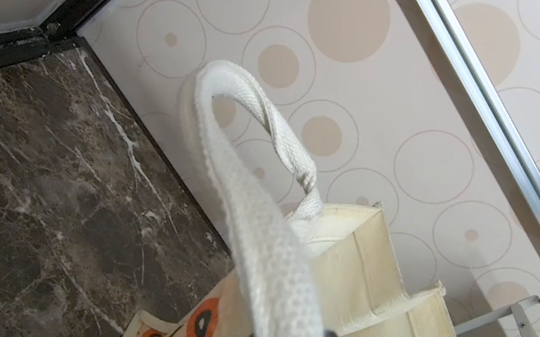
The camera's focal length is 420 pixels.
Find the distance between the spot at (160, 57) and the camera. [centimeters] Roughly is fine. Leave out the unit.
61
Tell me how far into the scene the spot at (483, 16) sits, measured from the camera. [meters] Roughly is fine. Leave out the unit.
0.48
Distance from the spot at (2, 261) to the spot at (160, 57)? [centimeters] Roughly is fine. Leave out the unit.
32
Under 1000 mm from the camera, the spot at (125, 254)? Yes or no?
Yes.
